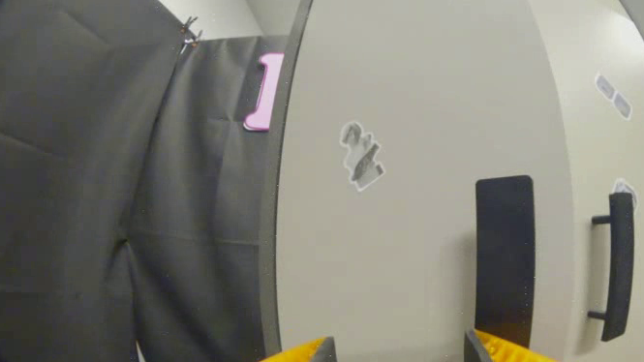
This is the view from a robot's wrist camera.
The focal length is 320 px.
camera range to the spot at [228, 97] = 999mm.
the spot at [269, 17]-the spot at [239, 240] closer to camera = The spot at [239, 240].
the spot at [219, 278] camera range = 812mm.
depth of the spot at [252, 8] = 2305mm.
